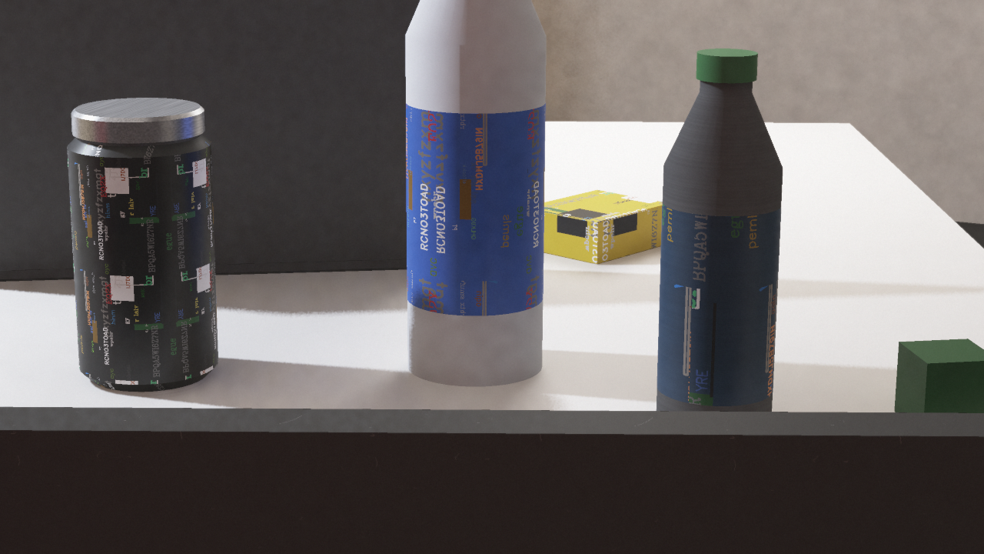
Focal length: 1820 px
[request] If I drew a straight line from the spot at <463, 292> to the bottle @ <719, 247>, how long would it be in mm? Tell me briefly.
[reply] Approximately 154 millimetres.
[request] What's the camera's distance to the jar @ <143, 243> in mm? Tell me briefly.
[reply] About 954 millimetres from the camera.
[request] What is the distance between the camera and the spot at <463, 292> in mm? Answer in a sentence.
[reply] It's roughly 979 millimetres from the lens.
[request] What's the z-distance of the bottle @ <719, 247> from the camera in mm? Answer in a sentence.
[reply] It's about 895 millimetres away.
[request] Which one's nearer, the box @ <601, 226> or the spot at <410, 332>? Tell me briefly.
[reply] Should be the spot at <410, 332>.
